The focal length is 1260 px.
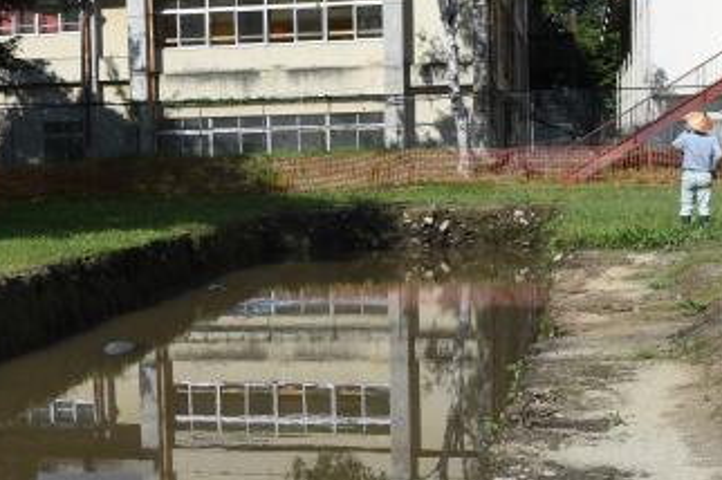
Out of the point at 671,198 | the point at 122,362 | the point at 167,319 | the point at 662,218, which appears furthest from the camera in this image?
the point at 671,198

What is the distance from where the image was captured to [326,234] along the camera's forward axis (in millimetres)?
25932

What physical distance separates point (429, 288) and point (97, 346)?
7.05 m

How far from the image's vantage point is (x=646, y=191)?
28.2 m

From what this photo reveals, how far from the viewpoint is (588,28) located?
73.5m

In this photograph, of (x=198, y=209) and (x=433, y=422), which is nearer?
(x=433, y=422)

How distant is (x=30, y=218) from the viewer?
23.7 m

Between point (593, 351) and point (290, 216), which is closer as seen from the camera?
point (593, 351)

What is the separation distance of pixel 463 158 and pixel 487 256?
8660 mm

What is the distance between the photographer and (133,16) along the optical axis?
3820 centimetres

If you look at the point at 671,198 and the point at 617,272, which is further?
the point at 671,198

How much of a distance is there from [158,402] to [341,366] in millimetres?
2440

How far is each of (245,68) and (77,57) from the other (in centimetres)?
593

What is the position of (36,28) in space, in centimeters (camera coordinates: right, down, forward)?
(-1041, -683, 4009)

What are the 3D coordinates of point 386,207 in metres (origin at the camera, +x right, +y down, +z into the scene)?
(0.53, -0.68, 26.73)

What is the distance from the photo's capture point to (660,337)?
10.4 metres

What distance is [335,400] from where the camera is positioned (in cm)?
1125

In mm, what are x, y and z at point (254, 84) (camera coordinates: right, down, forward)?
(-3192, -4663, 37834)

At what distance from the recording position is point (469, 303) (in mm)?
17251

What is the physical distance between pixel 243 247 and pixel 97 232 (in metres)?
4.51

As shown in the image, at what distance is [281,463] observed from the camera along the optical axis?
8.91m

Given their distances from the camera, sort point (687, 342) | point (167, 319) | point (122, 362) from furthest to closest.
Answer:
point (167, 319)
point (122, 362)
point (687, 342)

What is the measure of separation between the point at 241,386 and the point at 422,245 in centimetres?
1435
